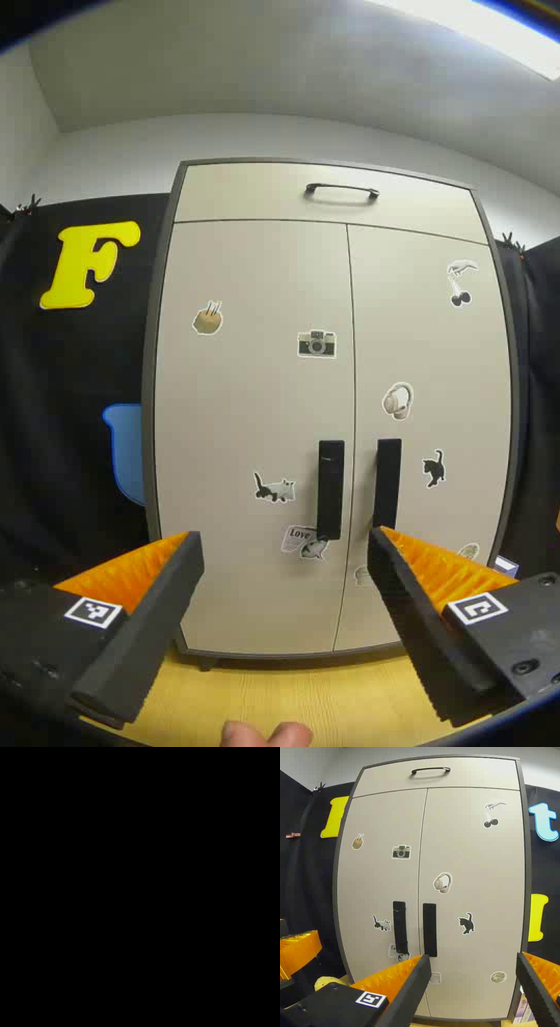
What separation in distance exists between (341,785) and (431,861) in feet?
3.915

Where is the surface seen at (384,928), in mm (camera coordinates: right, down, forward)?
(-97, 119, 448)

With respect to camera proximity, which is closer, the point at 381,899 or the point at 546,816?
the point at 381,899

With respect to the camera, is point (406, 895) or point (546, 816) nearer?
point (406, 895)

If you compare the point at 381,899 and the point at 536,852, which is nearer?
the point at 381,899

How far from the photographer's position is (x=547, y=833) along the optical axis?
0.833 metres

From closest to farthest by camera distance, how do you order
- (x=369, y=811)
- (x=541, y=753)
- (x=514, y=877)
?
(x=514, y=877), (x=369, y=811), (x=541, y=753)

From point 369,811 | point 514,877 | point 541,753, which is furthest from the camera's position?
point 541,753

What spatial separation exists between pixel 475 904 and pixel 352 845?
38.1 centimetres

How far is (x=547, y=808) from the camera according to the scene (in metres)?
0.825

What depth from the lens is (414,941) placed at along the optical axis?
0.422 meters

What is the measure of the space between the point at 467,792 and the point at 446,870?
0.242 meters

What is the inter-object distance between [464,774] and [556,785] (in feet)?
3.546

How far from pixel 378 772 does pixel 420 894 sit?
0.475m

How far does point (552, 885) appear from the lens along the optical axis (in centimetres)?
84.0

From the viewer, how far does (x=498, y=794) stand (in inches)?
14.30

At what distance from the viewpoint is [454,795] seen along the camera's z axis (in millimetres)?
396

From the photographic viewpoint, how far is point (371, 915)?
45.9 cm

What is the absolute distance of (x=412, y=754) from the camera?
1065mm

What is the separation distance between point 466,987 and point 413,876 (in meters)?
0.359

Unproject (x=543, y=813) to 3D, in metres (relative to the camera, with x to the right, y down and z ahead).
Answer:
(0.759, -0.546, 0.835)

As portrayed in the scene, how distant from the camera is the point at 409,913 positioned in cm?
42.3

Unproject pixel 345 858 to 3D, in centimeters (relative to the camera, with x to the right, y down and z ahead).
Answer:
(-22.4, -8.7, 48.5)
